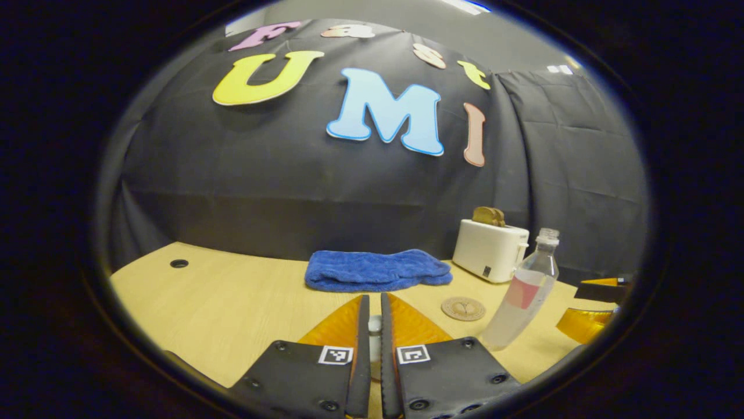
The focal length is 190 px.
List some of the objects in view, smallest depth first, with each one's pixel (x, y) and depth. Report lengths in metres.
round wooden coaster: [461, 308]; 0.288 m
blue towel: [327, 270]; 0.359 m
white toaster: [492, 253]; 0.413 m
blue letter M: [365, 89]; 0.475 m

